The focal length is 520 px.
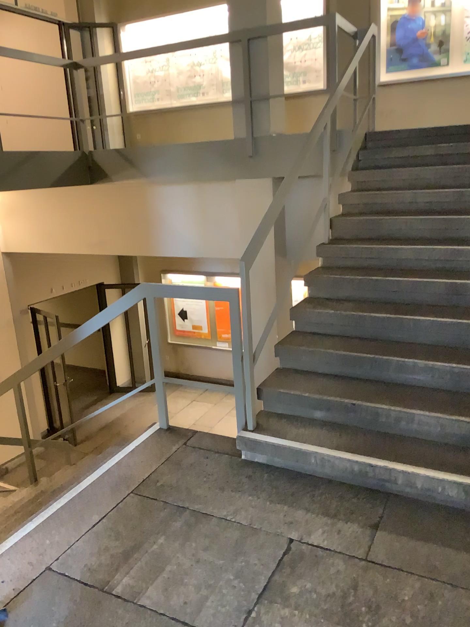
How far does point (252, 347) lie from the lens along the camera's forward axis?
2.89m

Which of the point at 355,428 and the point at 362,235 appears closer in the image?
the point at 355,428

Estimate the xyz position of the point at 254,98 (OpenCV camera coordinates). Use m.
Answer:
(0.19, -1.88, 4.67)

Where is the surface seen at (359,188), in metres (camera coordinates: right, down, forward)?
(1.06, -0.99, 4.37)

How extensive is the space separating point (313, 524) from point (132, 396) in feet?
4.88

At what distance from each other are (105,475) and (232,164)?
3092 mm

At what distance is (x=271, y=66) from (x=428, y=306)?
2.66 metres

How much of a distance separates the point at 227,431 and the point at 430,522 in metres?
1.24

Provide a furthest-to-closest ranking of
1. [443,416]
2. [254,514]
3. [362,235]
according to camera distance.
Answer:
[362,235] → [443,416] → [254,514]

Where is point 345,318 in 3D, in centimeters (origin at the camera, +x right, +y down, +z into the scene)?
(70, 7, 326)

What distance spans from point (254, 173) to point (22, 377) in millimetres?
2577

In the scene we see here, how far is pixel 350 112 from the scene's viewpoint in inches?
180

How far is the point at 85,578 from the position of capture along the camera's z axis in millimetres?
2076

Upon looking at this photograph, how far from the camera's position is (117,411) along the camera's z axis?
333 cm

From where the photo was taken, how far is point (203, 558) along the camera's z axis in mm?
2143

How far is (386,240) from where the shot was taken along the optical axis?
376 cm

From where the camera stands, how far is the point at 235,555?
2.15 metres

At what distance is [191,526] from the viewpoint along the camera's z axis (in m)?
2.34

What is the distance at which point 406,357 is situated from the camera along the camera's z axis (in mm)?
2936

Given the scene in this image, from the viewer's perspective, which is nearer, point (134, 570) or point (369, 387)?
point (134, 570)

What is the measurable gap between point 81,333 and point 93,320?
131 mm

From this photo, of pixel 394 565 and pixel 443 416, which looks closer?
pixel 394 565

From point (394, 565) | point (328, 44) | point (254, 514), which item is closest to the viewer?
point (394, 565)
